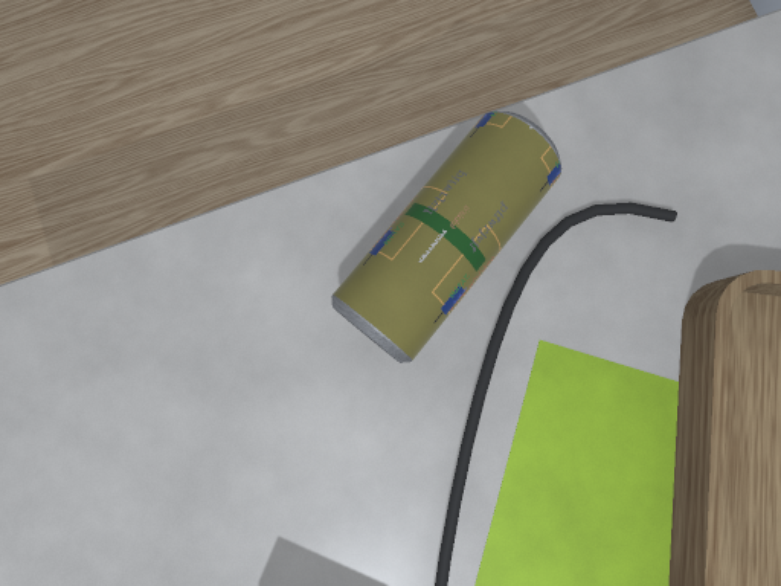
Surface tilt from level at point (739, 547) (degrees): 0
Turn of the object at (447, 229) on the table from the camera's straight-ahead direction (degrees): 40
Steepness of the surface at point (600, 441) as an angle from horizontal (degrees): 0
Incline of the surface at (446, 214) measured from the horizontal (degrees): 11
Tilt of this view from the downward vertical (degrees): 8
